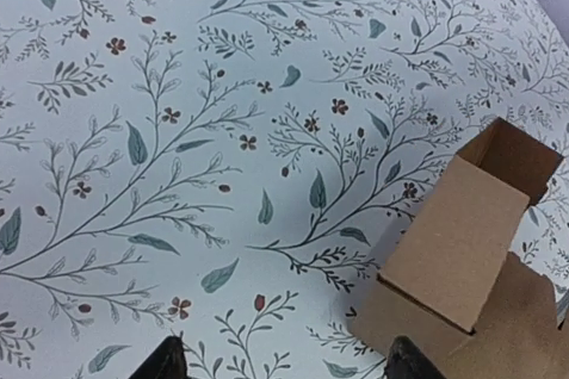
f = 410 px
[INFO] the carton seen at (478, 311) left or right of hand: Right
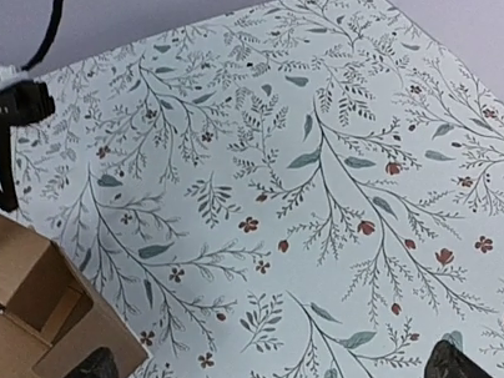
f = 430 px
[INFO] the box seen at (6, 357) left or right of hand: Left
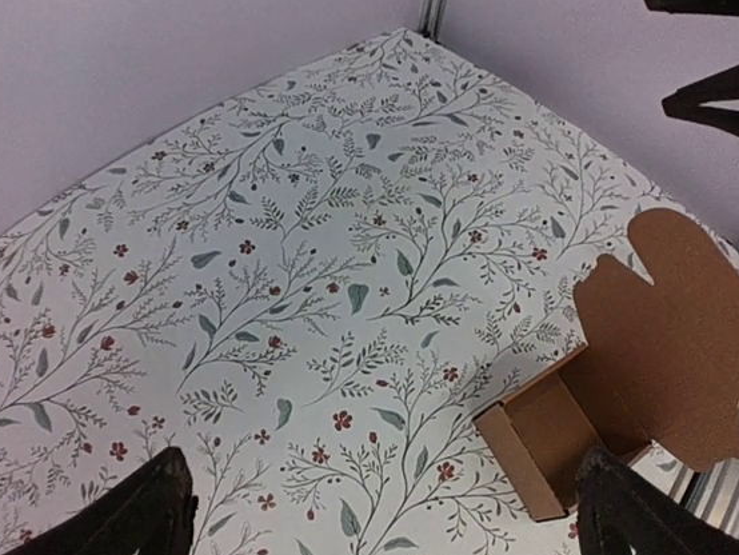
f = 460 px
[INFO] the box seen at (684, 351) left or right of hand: Right
